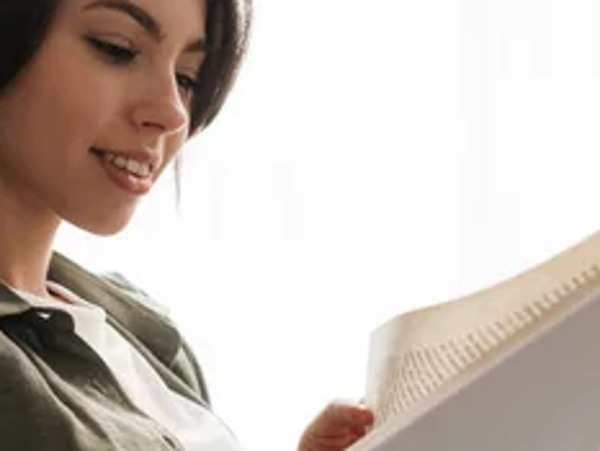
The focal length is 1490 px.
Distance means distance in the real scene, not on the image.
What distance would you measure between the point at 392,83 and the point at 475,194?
176mm

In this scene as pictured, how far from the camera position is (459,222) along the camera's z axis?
190cm

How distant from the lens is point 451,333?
79 cm

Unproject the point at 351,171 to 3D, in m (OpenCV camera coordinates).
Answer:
(0.06, -0.07, 1.84)

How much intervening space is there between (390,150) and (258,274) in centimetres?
24

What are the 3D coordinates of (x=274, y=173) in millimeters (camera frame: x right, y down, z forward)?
(-31, -61, 1787)

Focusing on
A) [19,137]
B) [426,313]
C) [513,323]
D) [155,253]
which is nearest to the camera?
[513,323]

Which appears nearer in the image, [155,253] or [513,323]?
[513,323]

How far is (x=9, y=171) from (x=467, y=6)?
3.38 ft

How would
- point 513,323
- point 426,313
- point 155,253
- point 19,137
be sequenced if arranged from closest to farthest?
point 513,323 < point 426,313 < point 19,137 < point 155,253

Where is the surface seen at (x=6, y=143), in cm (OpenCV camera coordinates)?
(-20, -6, 101)

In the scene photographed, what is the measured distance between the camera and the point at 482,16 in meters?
1.93

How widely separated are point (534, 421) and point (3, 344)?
0.34 metres

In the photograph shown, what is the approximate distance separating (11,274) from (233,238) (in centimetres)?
74

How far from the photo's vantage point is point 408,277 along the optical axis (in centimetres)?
187

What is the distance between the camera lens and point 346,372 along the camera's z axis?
1816 mm

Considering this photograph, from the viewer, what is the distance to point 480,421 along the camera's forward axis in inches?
27.5

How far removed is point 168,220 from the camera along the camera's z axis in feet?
5.58

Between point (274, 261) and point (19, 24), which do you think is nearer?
point (19, 24)

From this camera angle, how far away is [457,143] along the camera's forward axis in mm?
1911

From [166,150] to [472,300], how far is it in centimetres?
35

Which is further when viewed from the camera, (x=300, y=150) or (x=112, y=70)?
(x=300, y=150)

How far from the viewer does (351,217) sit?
183 centimetres
